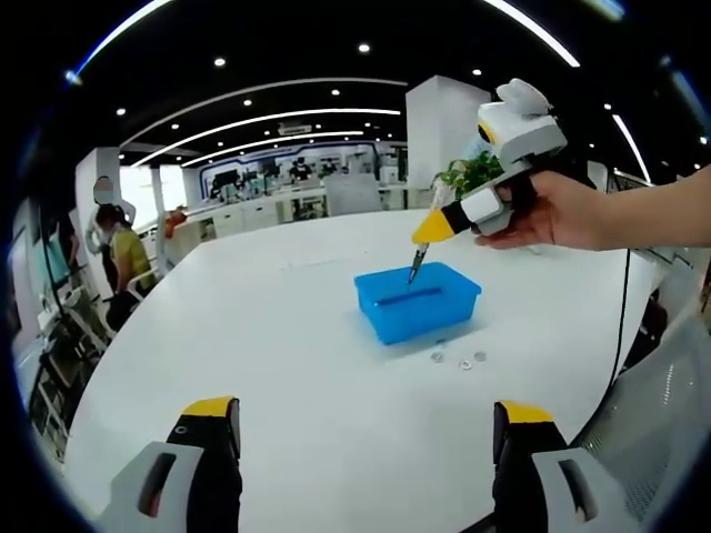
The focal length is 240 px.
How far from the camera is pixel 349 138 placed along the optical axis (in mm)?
4747

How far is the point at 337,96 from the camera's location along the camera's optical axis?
3.26 m

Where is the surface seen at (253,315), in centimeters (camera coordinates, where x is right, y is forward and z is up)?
(-20.3, 37.8, -4.9)

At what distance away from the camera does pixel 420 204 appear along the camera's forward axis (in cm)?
326.6

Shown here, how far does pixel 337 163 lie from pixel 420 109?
2.75 meters

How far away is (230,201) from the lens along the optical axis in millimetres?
4445

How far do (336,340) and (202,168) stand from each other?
6760mm

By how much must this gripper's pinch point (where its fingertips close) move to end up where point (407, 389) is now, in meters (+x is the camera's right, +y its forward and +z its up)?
(0.039, 0.125, -0.054)

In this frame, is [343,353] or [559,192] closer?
[559,192]

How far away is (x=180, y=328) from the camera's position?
33.9 cm

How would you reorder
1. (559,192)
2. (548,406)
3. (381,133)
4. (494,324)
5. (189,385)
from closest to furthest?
(559,192)
(548,406)
(189,385)
(494,324)
(381,133)

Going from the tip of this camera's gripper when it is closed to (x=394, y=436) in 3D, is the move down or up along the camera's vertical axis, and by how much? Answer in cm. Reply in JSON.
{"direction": "down", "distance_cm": 8.3}

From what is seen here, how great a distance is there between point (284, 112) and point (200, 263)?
4.45m

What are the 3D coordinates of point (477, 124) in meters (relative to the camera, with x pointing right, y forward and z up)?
(1.520, 2.431, 2.286)

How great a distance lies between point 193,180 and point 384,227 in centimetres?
669.0

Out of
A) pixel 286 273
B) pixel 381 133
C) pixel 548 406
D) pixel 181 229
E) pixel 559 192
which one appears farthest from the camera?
pixel 381 133

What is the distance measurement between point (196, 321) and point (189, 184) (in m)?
6.81

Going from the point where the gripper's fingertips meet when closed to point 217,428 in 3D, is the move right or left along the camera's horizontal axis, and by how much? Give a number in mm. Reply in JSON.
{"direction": "left", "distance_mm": 60}

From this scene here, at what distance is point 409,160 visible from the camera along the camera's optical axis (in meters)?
3.30

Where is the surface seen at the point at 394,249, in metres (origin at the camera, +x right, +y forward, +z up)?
(0.073, 0.642, 0.107)

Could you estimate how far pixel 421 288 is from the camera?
41.5cm

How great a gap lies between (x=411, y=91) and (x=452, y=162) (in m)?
3.22

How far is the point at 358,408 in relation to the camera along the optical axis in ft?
0.73

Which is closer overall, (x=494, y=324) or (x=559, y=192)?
(x=559, y=192)

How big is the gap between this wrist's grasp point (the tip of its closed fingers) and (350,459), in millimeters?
111

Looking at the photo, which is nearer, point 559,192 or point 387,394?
point 559,192

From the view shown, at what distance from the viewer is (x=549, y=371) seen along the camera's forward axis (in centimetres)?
22.7
